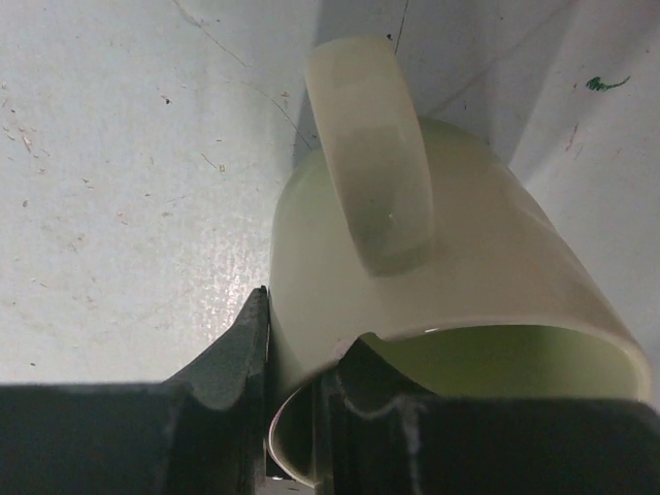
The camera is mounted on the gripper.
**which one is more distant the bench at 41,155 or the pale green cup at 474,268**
The bench

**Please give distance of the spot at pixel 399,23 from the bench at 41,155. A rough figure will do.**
139 millimetres

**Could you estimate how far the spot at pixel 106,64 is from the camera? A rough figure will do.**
143 millimetres

